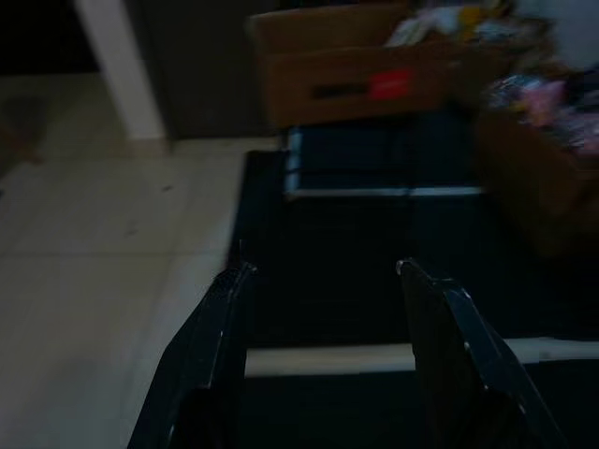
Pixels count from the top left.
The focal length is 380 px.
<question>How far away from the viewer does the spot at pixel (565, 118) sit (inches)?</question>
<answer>39.2</answer>
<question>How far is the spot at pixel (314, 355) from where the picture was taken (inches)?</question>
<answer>34.4</answer>
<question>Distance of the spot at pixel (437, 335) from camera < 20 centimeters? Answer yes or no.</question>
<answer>Yes.</answer>
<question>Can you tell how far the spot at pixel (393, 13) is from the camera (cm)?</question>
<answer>104.5</answer>
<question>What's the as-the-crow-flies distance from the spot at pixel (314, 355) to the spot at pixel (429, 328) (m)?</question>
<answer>0.834</answer>
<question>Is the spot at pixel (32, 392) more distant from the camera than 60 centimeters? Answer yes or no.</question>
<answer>Yes.</answer>
